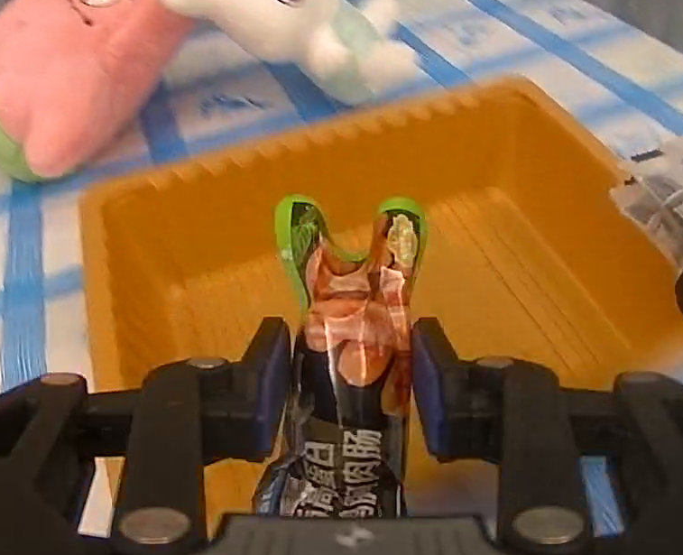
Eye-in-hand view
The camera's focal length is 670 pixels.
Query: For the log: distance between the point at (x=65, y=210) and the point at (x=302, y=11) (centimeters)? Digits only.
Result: 21.8
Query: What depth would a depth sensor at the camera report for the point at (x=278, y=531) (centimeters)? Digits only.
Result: 6.5
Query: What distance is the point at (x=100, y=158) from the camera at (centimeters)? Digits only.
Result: 49.4
